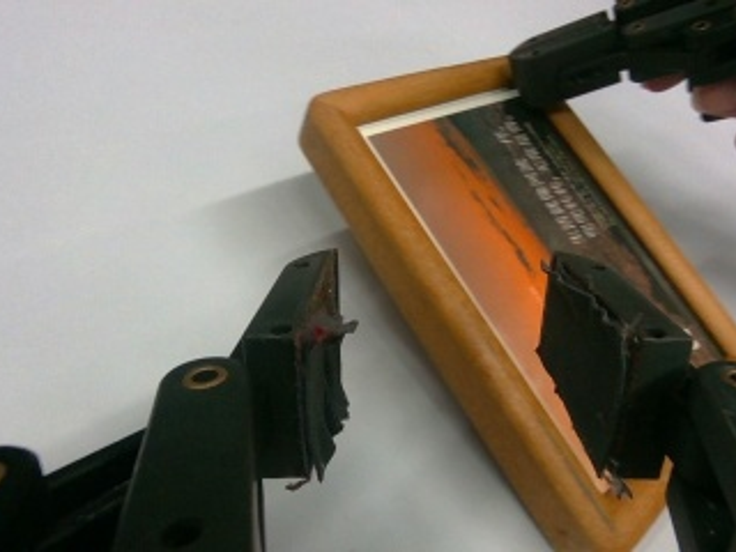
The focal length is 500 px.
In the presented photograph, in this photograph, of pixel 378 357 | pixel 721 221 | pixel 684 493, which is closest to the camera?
pixel 684 493

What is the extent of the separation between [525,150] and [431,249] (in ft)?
0.248

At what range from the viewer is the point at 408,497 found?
0.502ft

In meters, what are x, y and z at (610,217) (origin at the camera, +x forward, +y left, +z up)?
(0.198, -0.099, 0.024)

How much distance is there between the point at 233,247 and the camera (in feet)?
0.663

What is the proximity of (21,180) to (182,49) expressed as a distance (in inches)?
4.84

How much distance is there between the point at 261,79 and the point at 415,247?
0.576 feet

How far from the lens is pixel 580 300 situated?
0.287 ft

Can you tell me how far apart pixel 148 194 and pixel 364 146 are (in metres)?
0.101

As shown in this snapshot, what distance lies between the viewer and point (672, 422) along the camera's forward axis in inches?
2.86

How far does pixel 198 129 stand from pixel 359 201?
0.399ft

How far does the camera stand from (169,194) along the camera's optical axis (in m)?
0.214

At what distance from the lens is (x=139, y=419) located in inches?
6.09

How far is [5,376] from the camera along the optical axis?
15.6cm

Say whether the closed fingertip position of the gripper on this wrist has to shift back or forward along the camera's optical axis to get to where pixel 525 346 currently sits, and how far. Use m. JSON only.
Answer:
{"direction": "forward", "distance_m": 0.045}

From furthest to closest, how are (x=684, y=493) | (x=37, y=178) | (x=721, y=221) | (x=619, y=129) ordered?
(x=619, y=129) → (x=721, y=221) → (x=37, y=178) → (x=684, y=493)

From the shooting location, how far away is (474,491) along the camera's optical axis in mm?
157

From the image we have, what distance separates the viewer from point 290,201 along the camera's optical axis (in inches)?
8.81

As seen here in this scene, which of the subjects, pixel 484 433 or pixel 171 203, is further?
pixel 171 203

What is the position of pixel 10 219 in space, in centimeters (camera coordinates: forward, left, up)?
(19.2, 13.2, 2.1)

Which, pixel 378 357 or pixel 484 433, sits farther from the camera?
pixel 378 357

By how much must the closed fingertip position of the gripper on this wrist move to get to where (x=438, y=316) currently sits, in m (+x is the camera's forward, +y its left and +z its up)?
(0.038, -0.005, -0.005)

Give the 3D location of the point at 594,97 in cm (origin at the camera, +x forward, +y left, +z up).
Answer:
(34.1, -16.0, 12.6)

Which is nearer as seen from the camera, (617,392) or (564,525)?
(617,392)

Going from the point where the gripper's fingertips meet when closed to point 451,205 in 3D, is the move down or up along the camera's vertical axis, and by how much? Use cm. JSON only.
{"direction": "up", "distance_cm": 3.2}

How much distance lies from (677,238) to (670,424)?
228mm

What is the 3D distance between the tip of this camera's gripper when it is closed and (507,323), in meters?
0.055
